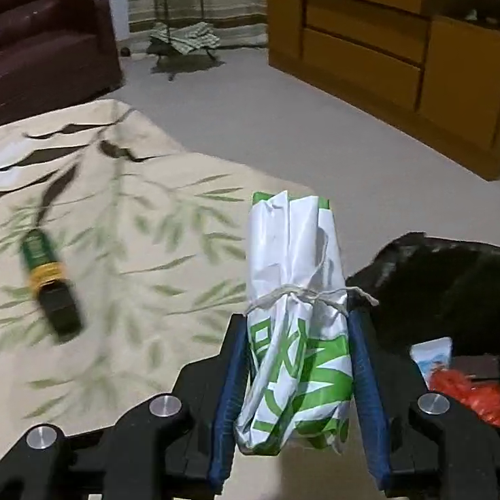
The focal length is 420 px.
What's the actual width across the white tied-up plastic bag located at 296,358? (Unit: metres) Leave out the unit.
0.027
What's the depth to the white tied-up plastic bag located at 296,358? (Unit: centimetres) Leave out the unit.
9.9
